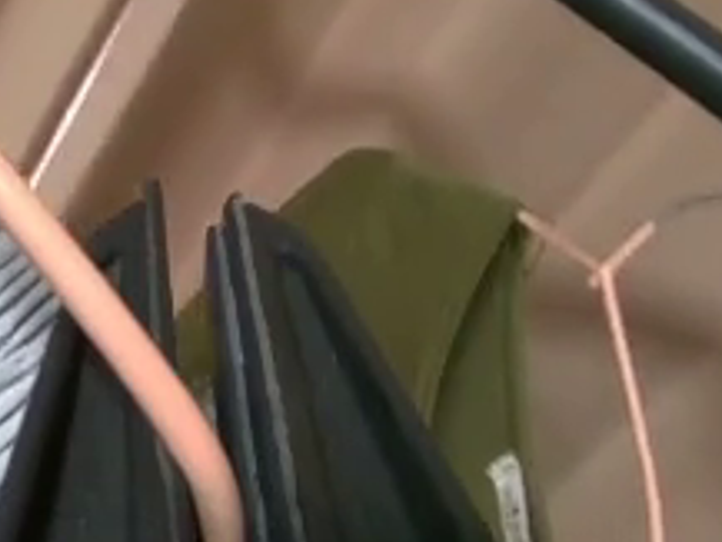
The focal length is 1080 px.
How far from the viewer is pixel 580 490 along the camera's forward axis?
2.167ft

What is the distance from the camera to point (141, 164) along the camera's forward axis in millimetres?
709

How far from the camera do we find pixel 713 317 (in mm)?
599

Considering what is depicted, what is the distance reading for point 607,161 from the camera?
57.5cm

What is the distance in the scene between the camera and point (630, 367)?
0.619 meters

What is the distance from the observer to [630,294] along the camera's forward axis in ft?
1.990

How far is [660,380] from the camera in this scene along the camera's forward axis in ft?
2.036

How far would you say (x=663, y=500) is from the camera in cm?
64.3

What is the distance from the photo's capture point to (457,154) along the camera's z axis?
1.971 feet
